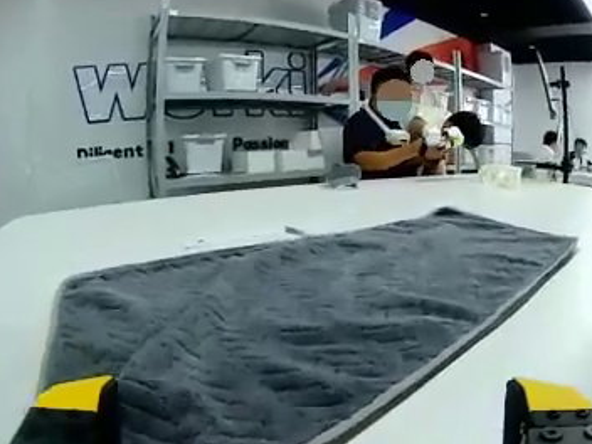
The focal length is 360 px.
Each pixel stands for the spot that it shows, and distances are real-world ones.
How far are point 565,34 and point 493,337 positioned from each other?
674.0 cm

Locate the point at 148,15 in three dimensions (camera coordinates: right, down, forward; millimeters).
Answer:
(-1333, -1790, 2555)

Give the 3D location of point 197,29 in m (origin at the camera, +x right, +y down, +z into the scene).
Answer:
(-0.830, -1.553, 2.516)

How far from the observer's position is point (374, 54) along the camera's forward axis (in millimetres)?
3478

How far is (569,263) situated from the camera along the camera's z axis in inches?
15.71

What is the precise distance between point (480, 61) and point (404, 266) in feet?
20.45

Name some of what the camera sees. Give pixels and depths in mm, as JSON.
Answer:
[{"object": "dark grey rectangular terry towel", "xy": [285, 328], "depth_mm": 279}]

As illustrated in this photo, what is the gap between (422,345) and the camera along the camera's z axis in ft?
0.81

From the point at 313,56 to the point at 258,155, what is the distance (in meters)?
1.62

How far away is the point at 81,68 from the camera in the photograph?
2.33m

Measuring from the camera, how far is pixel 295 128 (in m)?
3.62

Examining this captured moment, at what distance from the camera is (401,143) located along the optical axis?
1.75 meters

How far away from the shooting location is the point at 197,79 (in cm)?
237.1

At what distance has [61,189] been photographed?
2395 mm

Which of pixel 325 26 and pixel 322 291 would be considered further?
pixel 325 26

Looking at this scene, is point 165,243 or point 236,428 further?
point 165,243

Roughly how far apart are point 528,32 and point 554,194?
5561 mm

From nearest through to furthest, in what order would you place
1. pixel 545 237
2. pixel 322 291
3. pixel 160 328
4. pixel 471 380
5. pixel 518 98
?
pixel 471 380 < pixel 160 328 < pixel 322 291 < pixel 545 237 < pixel 518 98
